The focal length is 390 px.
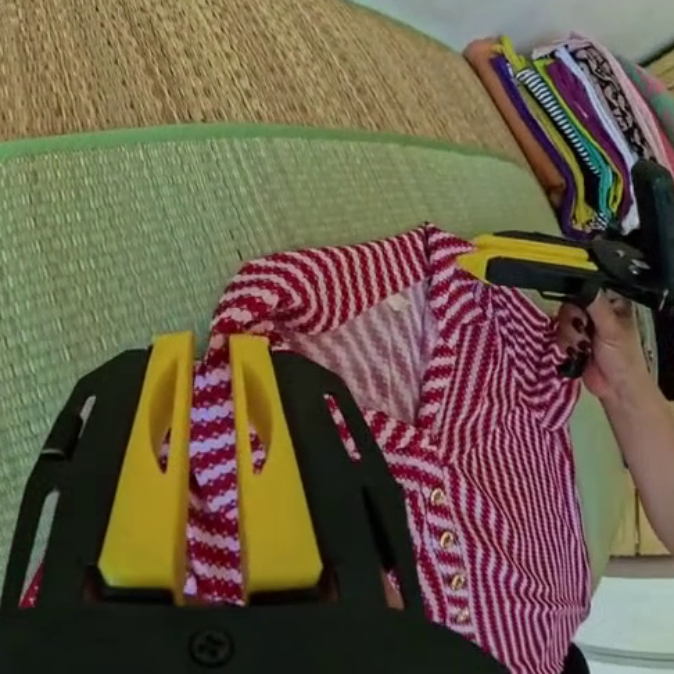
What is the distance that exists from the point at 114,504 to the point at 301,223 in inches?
9.25

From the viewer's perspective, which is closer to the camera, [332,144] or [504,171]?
[332,144]

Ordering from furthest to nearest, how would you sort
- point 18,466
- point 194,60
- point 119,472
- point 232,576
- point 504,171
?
point 504,171
point 194,60
point 232,576
point 18,466
point 119,472

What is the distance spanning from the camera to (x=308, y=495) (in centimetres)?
7.6

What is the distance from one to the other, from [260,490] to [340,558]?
0.069ft

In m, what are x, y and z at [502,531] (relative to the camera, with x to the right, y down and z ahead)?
(0.169, 0.178, 0.342)

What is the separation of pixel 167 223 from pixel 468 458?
0.971 feet

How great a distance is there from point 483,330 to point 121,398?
1.192 feet

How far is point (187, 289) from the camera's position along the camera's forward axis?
0.665 feet

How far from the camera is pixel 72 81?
18.0cm

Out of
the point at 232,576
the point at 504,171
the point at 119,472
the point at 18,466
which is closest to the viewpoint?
the point at 119,472

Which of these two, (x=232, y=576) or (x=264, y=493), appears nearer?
(x=264, y=493)

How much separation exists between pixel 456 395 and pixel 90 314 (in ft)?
0.941

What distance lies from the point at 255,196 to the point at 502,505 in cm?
34.5

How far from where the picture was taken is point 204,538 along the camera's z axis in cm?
17.2

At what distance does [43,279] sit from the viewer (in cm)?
15.1

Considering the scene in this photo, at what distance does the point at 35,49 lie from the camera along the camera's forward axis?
0.164 metres

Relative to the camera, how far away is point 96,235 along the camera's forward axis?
17.4cm

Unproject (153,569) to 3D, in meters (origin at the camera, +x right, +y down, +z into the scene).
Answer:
(-0.029, 0.041, 0.055)

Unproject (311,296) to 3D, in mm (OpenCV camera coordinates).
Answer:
(-15, -24, 233)

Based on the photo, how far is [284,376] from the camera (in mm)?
105

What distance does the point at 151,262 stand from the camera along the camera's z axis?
19.2cm

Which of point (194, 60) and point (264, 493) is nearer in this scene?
point (264, 493)
